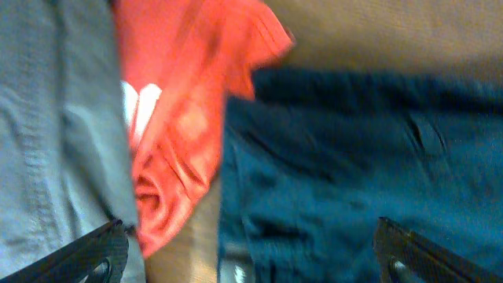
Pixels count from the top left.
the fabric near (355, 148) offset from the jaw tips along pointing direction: 0.099 m.
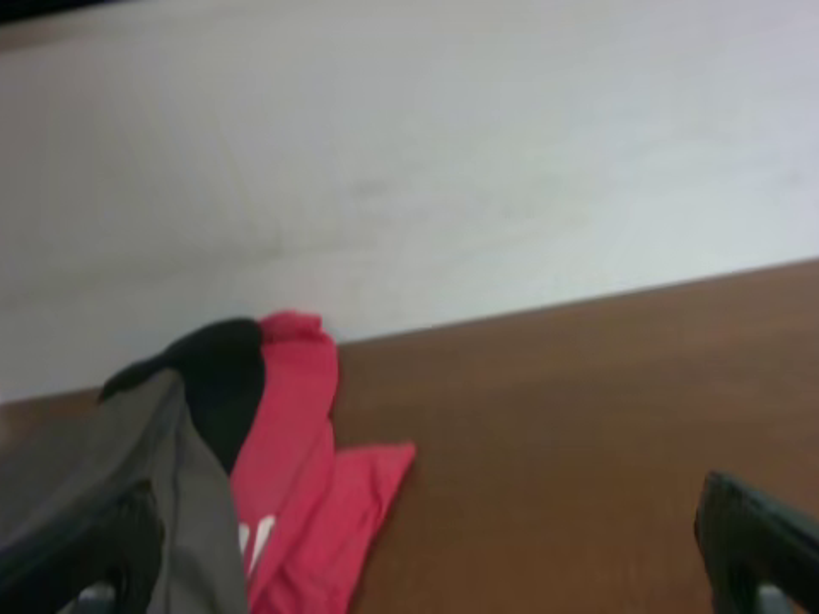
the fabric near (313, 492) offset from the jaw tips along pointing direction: 0.229 m.
